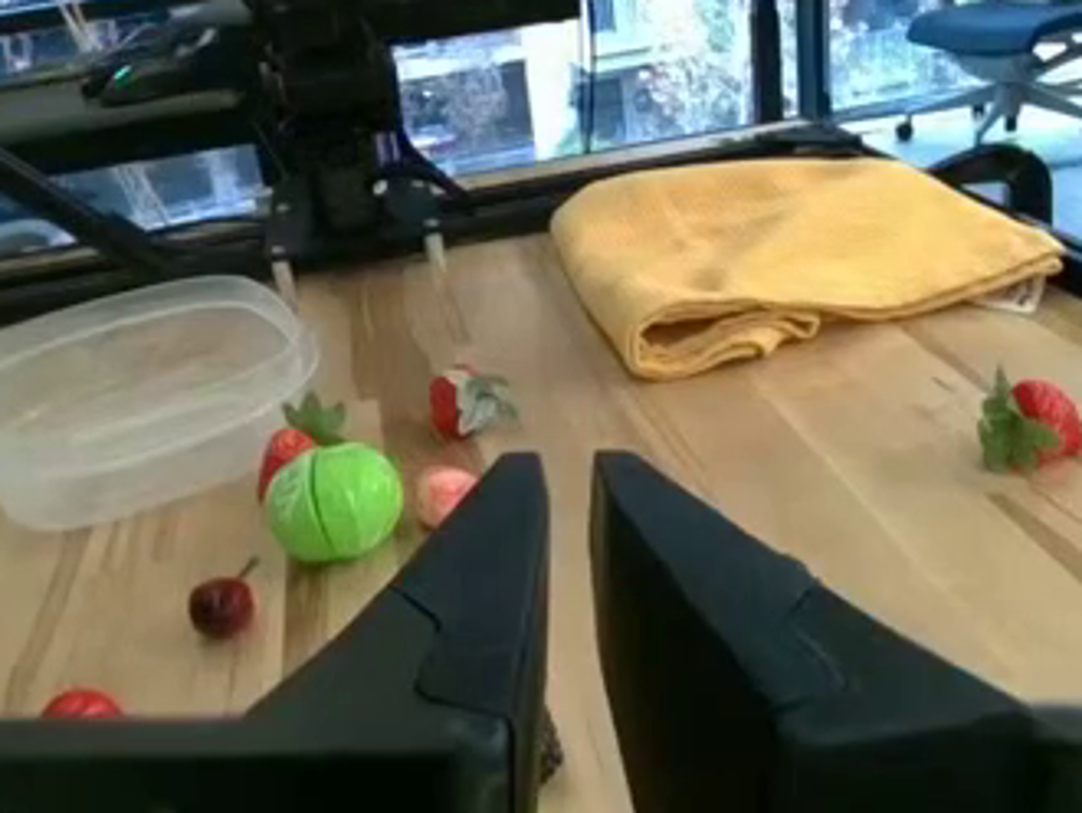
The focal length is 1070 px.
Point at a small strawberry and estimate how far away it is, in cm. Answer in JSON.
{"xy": [1034, 431], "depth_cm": 40.4}
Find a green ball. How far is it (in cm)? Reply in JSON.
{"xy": [336, 493], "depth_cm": 40.2}
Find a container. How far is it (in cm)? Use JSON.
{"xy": [116, 398], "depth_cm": 57.7}
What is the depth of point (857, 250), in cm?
56.6
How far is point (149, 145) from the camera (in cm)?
115.4
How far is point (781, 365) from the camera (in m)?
0.517
